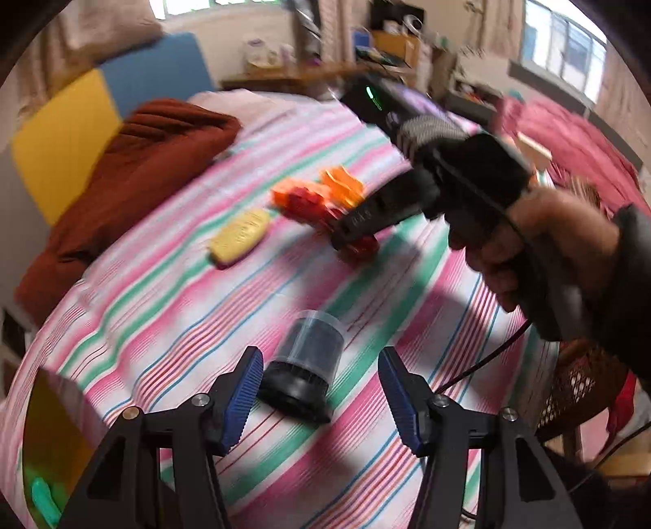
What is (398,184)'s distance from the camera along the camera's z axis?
0.110 m

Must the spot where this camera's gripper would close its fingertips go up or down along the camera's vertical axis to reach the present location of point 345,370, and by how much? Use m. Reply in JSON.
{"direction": "down", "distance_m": 0.029}

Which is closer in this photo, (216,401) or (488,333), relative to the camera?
(216,401)

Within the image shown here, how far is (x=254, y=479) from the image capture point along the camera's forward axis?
131mm

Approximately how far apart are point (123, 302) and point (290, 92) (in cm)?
91.3

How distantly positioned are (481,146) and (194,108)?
448 mm

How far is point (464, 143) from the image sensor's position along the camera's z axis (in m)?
0.086

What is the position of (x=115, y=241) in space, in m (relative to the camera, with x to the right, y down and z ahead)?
(-0.296, -0.062, 0.269)

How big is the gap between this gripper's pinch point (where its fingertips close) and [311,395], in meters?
0.035

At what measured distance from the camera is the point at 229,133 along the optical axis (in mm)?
314

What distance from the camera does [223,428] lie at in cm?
6.6

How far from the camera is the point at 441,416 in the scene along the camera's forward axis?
0.216 ft

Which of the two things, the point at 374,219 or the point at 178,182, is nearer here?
the point at 374,219

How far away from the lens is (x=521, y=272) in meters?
0.109

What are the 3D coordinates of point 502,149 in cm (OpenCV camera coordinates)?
(7.7, -5.7, 7.4)

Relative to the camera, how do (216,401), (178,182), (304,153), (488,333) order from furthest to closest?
(304,153) > (178,182) > (488,333) > (216,401)

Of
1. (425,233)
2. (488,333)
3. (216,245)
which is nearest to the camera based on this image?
(488,333)

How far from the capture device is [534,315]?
4.20 inches

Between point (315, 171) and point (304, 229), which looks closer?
point (304, 229)

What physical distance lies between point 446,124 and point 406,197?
46 millimetres

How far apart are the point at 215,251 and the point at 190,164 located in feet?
0.605

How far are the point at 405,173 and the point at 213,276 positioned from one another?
0.195 m

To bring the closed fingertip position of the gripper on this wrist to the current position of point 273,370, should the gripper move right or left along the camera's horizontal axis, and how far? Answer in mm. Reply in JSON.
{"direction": "left", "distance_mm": 29}

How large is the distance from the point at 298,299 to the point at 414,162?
0.474 ft

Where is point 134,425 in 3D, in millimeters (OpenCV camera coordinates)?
(-60, 45, 54)

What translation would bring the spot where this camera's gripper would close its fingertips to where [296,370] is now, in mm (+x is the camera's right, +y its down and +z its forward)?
(-14, 19, 18)

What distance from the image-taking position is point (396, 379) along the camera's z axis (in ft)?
0.299
